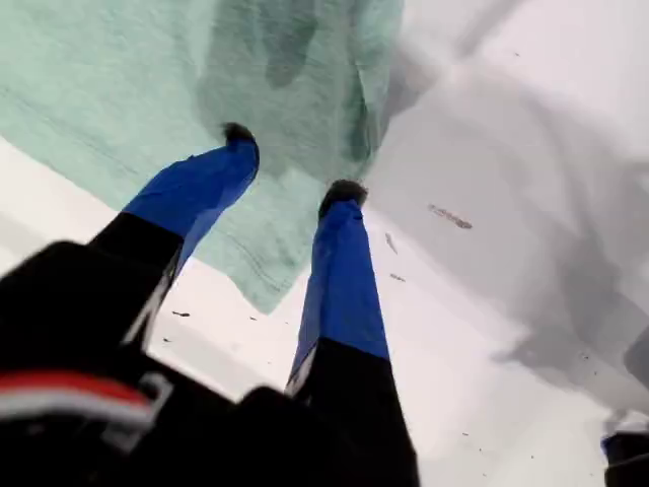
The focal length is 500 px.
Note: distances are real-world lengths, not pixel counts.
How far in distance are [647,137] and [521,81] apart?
4.2cm

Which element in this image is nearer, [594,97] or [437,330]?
[594,97]

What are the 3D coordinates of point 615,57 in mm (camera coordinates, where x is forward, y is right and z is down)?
(147, 86, -55)

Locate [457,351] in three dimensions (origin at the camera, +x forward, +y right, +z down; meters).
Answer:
(0.243, 0.066, 0.053)

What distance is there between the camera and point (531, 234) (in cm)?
19.1

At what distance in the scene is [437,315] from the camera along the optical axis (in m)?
0.233

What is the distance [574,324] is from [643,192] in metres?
0.066

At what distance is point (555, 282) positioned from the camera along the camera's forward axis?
0.200m

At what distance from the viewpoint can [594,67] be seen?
150mm

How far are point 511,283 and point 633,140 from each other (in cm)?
7.2

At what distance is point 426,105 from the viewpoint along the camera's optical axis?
0.576ft

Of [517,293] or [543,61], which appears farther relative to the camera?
[517,293]

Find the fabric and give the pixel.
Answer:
(122, 91)

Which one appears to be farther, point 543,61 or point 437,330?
point 437,330

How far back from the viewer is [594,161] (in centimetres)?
16.6

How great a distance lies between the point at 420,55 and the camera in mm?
166

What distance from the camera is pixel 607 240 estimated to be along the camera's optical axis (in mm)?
182
